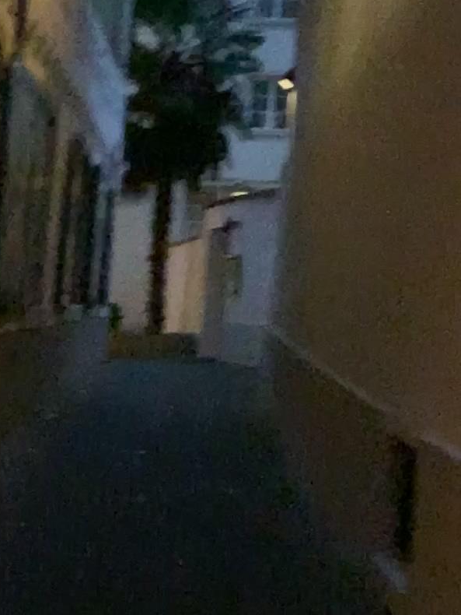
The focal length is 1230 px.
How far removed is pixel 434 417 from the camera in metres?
4.47

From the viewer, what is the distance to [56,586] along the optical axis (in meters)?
4.89

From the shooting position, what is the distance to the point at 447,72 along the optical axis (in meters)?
4.71

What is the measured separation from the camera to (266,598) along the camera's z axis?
4.95 meters
